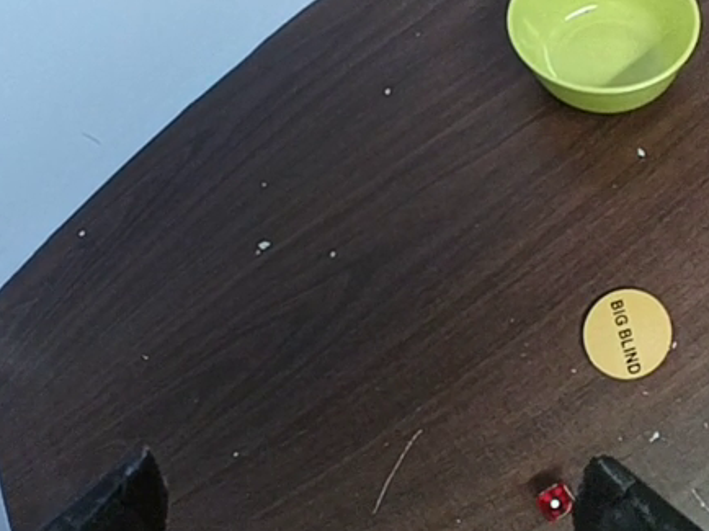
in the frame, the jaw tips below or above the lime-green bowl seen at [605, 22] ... below
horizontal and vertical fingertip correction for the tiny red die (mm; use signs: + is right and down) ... (+92, +139)
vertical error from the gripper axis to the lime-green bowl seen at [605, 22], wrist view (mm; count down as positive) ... -65
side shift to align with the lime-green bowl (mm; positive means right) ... +154
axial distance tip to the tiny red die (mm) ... 90
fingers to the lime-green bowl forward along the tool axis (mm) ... 282
